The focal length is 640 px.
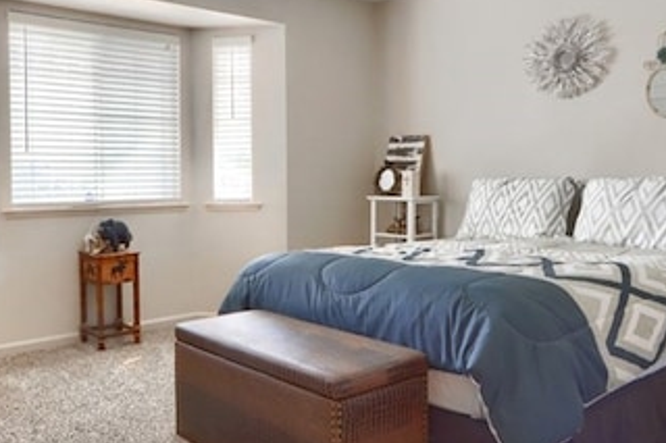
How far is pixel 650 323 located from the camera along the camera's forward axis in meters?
2.71

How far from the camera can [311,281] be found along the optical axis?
9.04 ft

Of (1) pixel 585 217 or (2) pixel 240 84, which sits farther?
(2) pixel 240 84

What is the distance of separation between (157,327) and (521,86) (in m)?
2.96

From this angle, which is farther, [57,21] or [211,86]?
[211,86]

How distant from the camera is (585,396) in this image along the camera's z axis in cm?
232

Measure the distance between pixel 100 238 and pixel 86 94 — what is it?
0.98 m

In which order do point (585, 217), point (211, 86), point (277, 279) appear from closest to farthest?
point (277, 279), point (585, 217), point (211, 86)

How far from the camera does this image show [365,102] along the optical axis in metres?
5.17

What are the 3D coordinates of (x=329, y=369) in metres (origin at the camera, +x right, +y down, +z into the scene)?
(-0.02, 0.46, 2.06)

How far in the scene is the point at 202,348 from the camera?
2.47m

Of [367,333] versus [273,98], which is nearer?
[367,333]

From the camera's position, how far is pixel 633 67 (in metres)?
3.93

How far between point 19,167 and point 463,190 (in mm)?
3041

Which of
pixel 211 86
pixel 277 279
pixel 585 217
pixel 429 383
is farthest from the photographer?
pixel 211 86

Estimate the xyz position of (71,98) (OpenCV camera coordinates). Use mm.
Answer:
(-1727, -812, 3996)

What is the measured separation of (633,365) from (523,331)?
25.2 inches

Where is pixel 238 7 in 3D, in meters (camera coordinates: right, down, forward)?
(-0.66, -1.47, 4.27)

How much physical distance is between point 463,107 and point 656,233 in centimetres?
166

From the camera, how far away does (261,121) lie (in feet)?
15.4

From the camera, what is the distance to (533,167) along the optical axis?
4404 mm

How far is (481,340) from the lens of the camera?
216cm

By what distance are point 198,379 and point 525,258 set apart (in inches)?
60.2
